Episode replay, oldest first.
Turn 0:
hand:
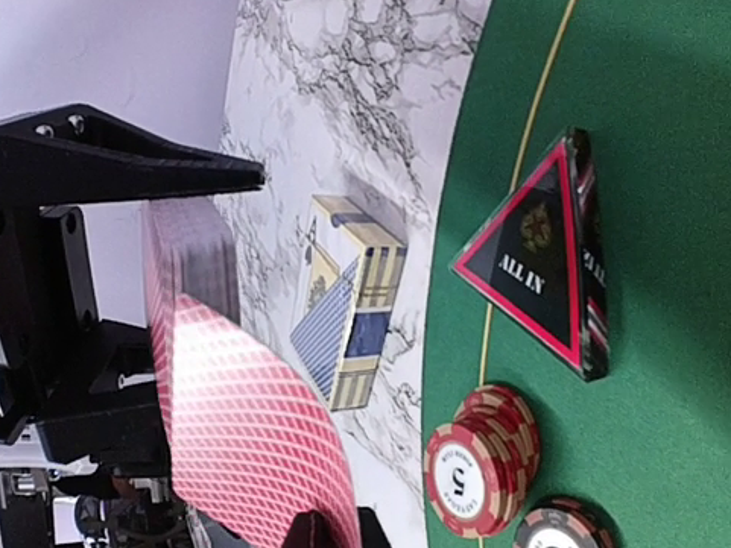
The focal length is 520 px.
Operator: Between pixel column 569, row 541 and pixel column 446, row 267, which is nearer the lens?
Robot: Pixel column 569, row 541.
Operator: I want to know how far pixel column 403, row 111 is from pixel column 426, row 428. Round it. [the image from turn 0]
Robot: 5 inches.
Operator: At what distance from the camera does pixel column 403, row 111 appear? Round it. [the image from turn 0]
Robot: 9 inches.
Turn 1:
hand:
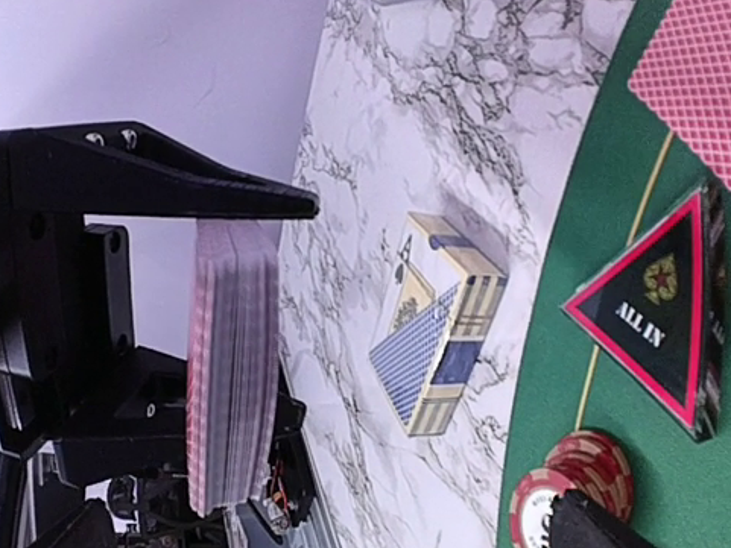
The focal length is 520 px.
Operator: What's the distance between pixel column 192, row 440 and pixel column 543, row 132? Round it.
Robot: 7 inches.
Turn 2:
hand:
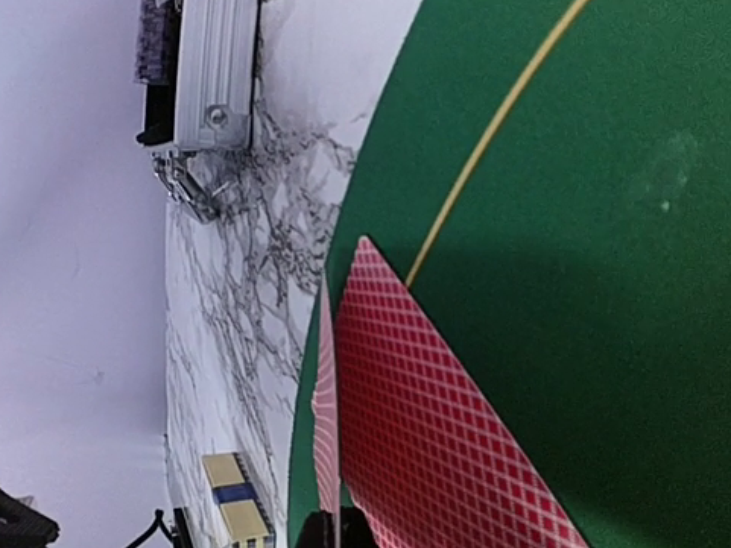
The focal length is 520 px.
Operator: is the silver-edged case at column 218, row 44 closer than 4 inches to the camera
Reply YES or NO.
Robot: NO.
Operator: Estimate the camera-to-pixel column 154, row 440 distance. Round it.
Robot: 25 inches.
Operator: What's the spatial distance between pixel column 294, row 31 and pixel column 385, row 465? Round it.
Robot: 6 inches.
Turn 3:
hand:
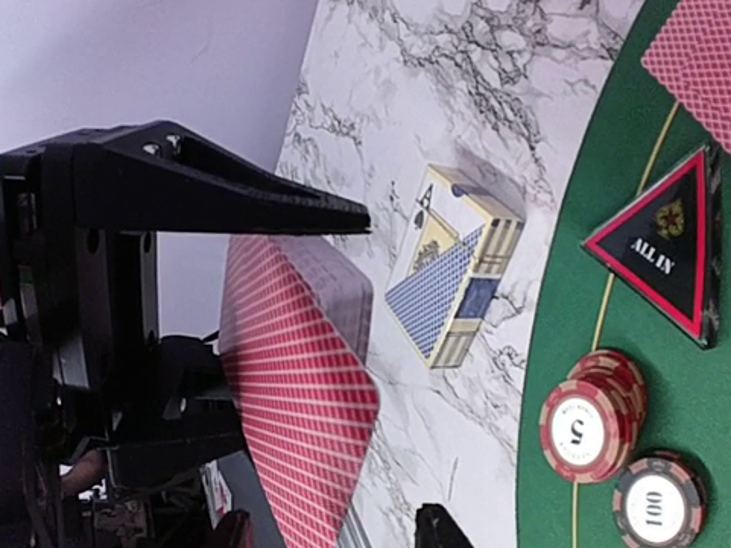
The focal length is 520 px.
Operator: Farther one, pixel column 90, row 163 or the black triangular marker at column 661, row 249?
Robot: The black triangular marker at column 661, row 249.
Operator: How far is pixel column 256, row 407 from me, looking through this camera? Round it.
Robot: 6 inches.
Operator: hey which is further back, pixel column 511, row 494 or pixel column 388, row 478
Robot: Pixel column 388, row 478.
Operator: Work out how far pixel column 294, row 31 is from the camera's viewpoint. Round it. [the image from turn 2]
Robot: 7 inches.
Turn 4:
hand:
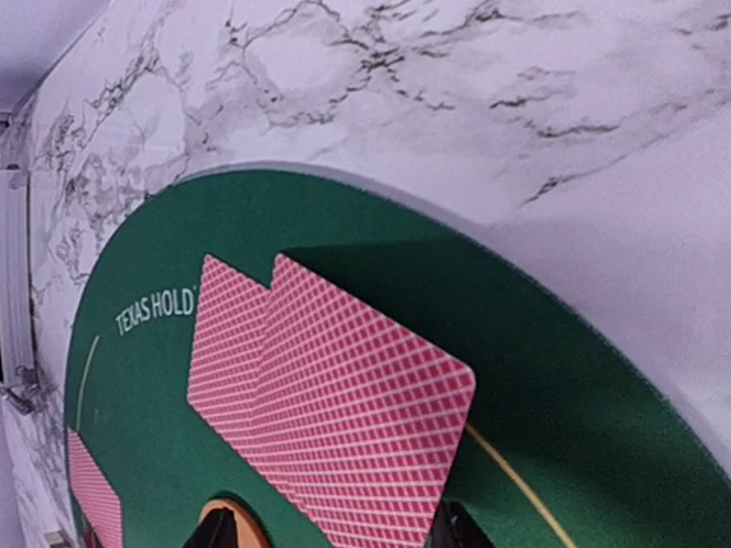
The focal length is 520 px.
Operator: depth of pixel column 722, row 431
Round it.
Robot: 3 inches.
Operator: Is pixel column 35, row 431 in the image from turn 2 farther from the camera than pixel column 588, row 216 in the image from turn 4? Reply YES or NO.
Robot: YES.
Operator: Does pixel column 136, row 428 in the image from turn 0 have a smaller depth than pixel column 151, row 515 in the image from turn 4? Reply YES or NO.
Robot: YES.
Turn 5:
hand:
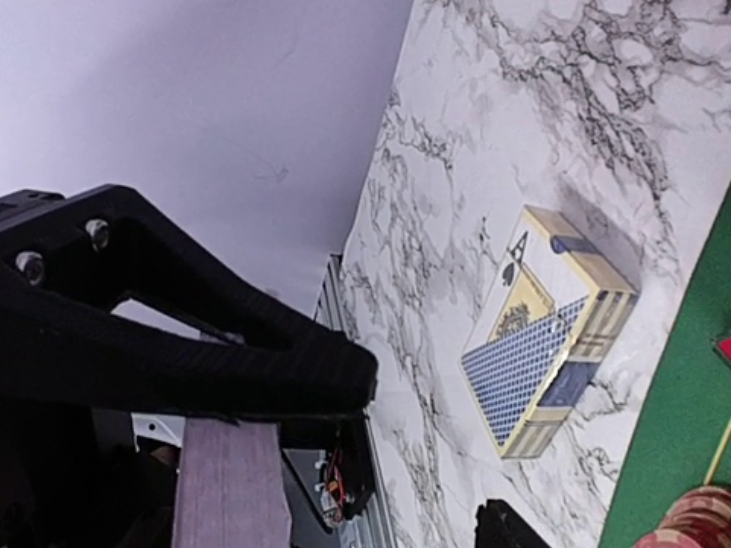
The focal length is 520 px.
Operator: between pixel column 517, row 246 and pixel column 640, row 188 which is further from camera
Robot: Pixel column 517, row 246.
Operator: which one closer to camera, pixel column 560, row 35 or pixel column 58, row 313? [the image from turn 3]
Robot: Pixel column 58, row 313.
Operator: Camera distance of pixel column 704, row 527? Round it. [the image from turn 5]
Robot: 4 inches.
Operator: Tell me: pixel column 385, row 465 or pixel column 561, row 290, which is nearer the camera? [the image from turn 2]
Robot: Pixel column 561, row 290.
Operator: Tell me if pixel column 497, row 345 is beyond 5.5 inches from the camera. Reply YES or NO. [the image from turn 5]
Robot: YES.
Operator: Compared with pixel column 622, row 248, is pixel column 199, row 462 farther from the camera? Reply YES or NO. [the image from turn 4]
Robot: YES.
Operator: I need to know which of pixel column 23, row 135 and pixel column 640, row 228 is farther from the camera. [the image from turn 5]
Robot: Pixel column 23, row 135.
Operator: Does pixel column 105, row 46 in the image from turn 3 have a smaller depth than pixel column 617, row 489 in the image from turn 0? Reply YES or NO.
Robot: NO.
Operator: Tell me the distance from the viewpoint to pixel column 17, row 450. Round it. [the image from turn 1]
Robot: 5 inches.
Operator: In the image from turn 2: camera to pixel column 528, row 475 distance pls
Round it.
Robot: 3 inches.
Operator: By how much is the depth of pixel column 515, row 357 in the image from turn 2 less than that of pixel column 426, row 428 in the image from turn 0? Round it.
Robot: 5 inches.
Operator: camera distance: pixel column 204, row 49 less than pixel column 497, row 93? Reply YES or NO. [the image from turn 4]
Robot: NO.
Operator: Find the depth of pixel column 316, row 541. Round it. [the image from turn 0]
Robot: 3 inches.
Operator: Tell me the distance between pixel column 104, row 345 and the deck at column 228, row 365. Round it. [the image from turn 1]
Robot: 4 inches.
